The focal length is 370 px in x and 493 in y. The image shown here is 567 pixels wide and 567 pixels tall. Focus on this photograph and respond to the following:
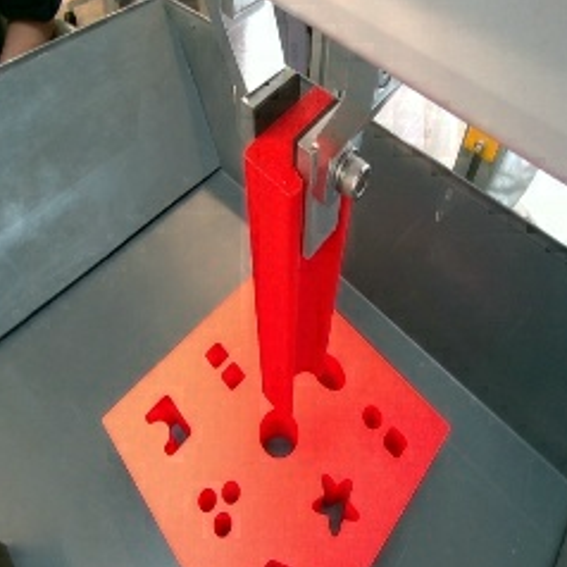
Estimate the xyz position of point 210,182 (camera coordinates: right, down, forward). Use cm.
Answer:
(-11.3, -11.8, 57.7)

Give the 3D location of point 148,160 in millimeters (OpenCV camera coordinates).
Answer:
(-192, -131, 523)

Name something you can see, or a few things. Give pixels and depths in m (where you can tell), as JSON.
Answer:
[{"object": "bar", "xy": [291, 296], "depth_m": 0.153}, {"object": "grip", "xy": [296, 134]}]

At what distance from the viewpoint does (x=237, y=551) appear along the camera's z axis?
289mm

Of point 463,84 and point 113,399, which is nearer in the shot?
point 463,84

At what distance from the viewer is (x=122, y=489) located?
1.165 feet

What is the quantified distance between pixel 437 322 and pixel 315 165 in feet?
1.149

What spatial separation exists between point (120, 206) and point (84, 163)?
5.9 centimetres

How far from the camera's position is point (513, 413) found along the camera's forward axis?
39.2 cm

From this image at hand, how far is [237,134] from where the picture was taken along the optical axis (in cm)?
53.8

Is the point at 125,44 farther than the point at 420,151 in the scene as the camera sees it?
Yes

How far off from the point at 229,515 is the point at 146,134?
40.2 cm

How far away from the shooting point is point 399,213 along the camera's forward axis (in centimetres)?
41.3

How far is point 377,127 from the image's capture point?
405 mm

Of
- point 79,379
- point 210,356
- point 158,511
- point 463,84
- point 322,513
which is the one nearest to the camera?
point 463,84

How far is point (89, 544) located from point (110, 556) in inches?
0.90

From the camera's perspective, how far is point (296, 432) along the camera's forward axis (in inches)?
13.66

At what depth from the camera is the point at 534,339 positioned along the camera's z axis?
1.155ft
